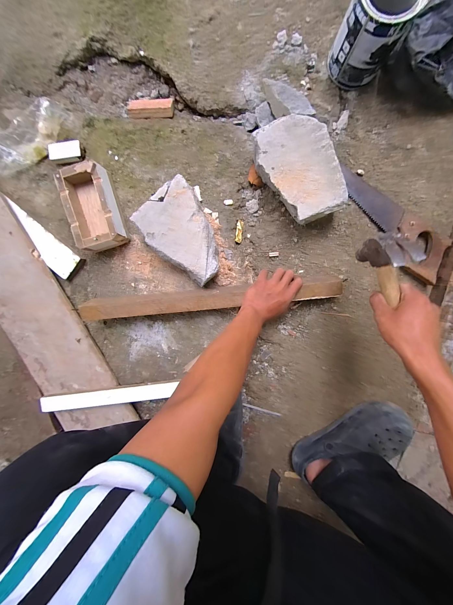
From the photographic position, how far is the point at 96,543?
0.392ft

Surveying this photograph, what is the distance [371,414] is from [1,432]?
926 millimetres

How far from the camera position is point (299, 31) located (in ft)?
1.573

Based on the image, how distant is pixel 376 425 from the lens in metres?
0.472

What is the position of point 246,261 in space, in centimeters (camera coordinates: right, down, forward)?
(4.8, -9.9, 53.3)

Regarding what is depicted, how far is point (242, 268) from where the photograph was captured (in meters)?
0.528

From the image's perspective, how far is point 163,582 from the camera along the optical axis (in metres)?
0.126

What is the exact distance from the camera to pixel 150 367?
1.825 feet

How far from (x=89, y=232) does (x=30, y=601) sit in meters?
0.550

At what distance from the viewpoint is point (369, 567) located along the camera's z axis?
31.3 centimetres

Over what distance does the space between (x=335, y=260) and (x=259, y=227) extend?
191mm

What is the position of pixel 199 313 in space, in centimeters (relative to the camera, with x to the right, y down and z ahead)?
(-6.5, 2.6, 53.3)

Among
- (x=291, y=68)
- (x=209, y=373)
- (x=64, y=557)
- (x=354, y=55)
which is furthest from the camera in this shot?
(x=291, y=68)

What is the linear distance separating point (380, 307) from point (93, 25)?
86.1 cm

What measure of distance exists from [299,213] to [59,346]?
61.9cm

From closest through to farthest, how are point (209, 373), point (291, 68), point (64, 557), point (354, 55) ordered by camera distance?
point (64, 557) < point (209, 373) < point (354, 55) < point (291, 68)

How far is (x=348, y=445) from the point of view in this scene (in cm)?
47.4

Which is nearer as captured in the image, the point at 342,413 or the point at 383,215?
the point at 383,215

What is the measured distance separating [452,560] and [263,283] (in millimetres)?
487

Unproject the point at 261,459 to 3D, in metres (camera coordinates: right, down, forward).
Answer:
(0.091, 0.411, 0.581)

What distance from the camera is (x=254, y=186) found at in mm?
511

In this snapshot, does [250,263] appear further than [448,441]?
Yes
